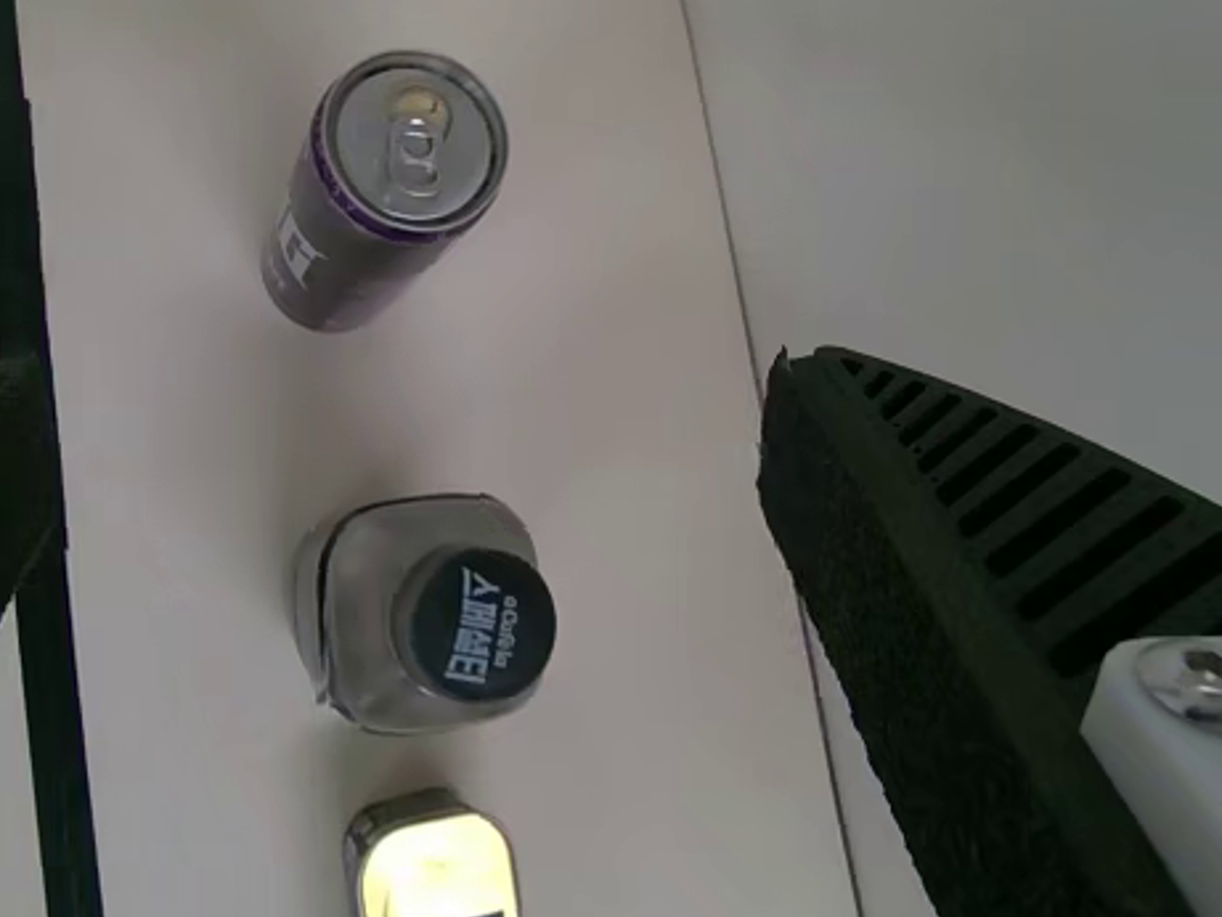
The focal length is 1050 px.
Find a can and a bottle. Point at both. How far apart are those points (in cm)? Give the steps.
Can: at (406, 149), depth ~ 29.4 cm
Bottle: at (422, 613), depth ~ 25.6 cm
Difference in the image plane ~ 12.0 cm
Depth difference = 29.4 - 25.6 = 3.8 cm
Total distance = sqrt(difference in the image plane**2 + depth difference**2) = sqrt(12.0**2 + 3.8**2) = 12.6 cm
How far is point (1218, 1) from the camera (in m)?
0.273
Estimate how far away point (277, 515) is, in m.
0.409
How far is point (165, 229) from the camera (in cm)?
41.8
